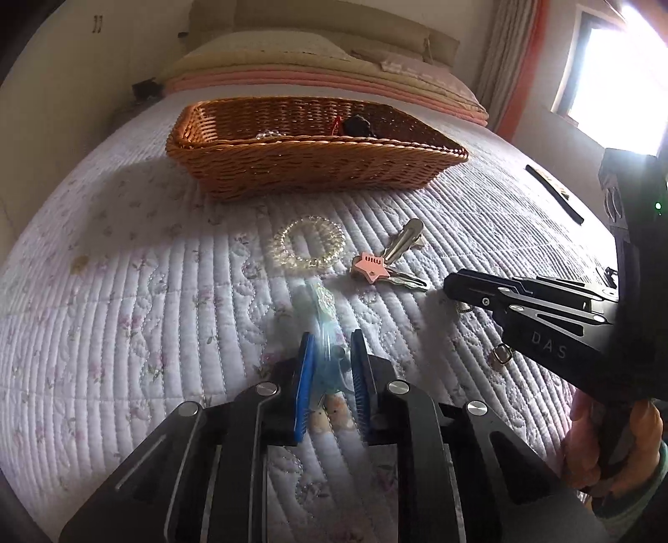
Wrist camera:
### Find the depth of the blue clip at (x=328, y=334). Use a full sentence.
Seen from the camera, the blue clip at (x=328, y=334) lies at a depth of 13.2 cm.

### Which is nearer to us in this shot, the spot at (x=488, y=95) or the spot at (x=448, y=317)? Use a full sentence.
Of the spot at (x=488, y=95) and the spot at (x=448, y=317), the one in front from the camera's view is the spot at (x=448, y=317).

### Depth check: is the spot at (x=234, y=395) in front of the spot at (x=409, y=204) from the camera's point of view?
yes

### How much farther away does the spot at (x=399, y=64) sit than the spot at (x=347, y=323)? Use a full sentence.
Along the optical axis, the spot at (x=399, y=64) is offset behind the spot at (x=347, y=323) by 75.9 cm.

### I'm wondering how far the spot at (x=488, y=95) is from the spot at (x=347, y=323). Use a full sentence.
Measured in 3D, the distance from the spot at (x=347, y=323) to the spot at (x=488, y=95) is 245.8 cm.

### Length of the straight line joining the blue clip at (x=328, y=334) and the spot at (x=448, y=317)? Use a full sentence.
The distance separating the blue clip at (x=328, y=334) and the spot at (x=448, y=317) is roughly 8.1 cm.

